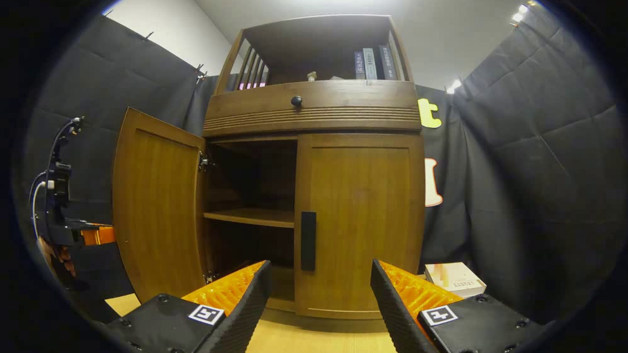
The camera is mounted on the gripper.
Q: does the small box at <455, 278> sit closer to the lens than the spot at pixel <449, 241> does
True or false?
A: true
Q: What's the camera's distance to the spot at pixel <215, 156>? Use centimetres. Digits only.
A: 51.4
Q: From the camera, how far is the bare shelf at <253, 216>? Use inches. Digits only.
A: 19.1
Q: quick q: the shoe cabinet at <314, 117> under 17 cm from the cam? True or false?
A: false
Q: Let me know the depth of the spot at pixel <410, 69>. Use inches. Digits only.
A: 16.7
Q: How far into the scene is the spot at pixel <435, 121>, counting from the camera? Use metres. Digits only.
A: 1.076
